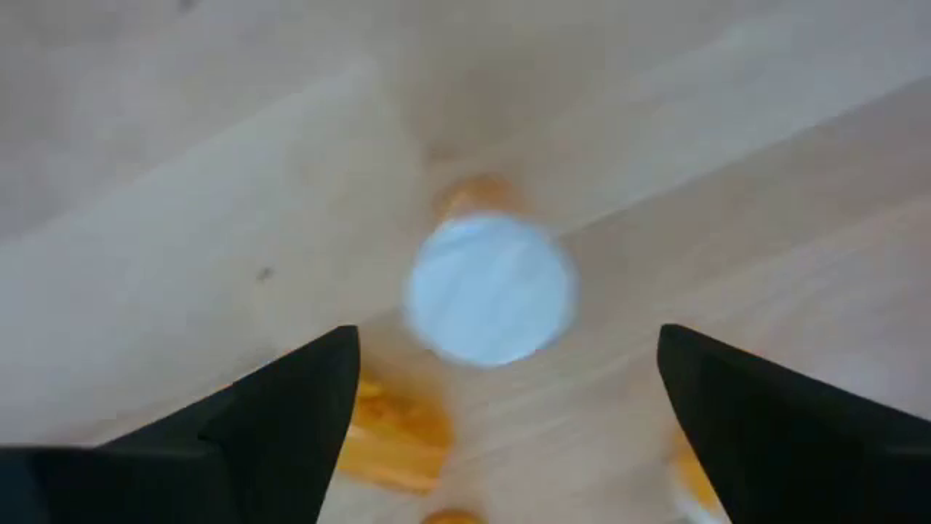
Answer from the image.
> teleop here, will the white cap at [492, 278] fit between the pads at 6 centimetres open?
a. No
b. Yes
b
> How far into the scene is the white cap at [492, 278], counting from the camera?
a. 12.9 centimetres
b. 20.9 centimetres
a
